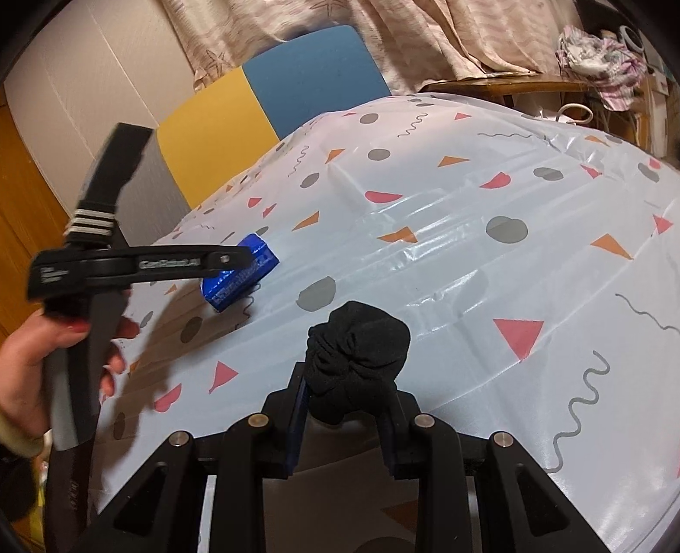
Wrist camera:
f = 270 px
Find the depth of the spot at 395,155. 0.291m
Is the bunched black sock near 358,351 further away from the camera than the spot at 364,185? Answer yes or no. no
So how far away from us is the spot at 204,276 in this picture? 0.148m
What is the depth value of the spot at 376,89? 0.671m
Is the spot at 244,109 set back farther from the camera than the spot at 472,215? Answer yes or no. yes
